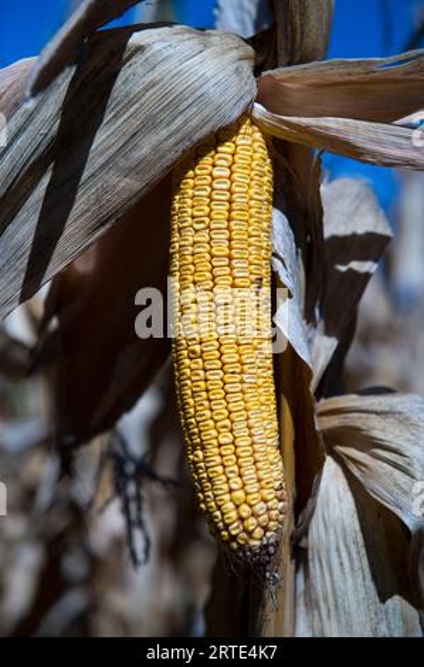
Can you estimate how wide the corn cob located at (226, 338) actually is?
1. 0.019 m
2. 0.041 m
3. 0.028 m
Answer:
2
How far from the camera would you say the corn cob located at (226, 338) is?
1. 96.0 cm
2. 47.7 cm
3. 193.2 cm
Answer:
2
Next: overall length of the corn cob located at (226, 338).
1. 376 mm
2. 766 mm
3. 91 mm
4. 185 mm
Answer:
4
